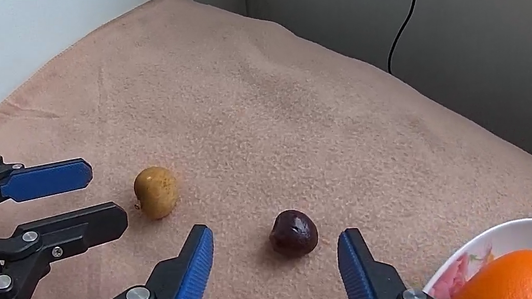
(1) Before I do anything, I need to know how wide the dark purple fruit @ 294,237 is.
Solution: Roughly 2.5 cm
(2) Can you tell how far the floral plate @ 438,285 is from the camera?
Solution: Roughly 11.9 cm
